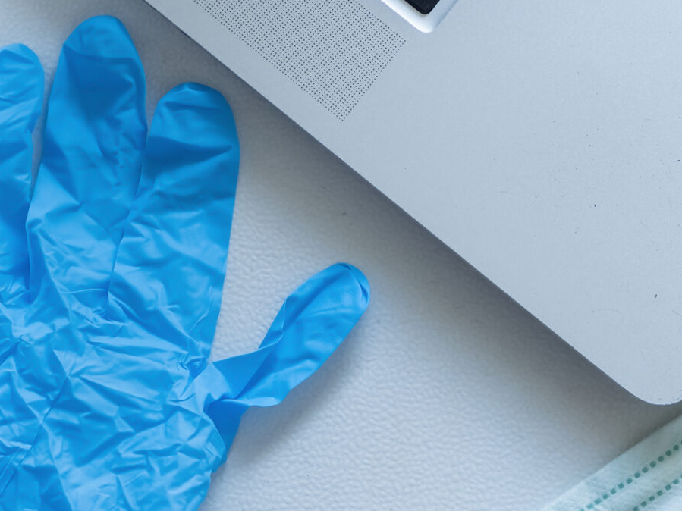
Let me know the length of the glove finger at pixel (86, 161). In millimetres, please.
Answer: 80 millimetres
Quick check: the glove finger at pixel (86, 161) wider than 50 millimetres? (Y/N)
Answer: N
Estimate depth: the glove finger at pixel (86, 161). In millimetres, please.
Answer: 445 millimetres
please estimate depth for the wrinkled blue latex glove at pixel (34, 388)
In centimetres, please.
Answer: 43.8 centimetres
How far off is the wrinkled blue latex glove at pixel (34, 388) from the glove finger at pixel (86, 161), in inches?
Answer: 2.6 inches
